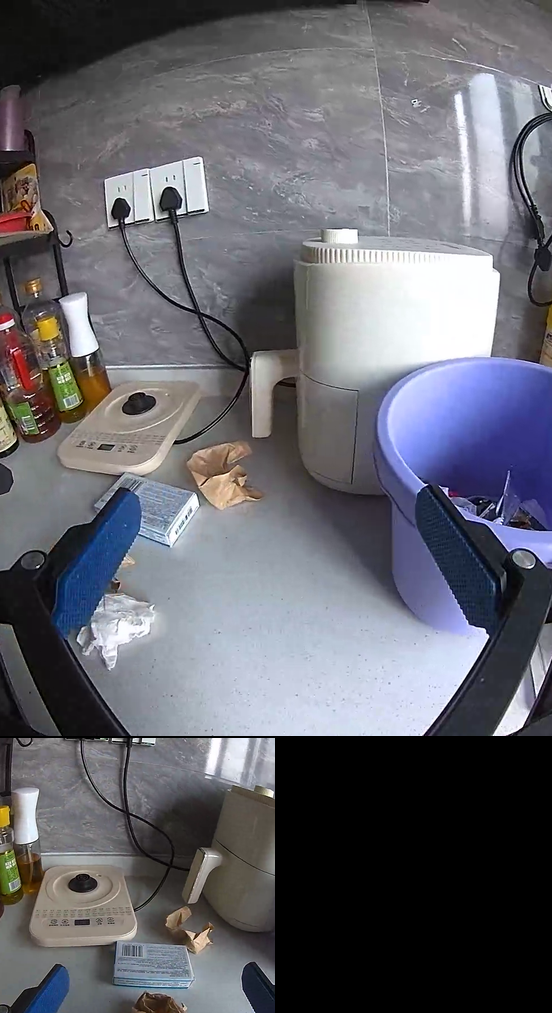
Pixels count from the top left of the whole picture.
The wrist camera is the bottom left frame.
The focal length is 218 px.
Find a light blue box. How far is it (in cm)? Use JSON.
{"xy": [153, 964], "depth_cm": 28.5}
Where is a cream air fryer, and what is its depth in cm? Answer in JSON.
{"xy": [264, 862], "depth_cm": 31.9}
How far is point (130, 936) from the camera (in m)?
0.323
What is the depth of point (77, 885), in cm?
38.9
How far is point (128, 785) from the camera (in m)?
0.400
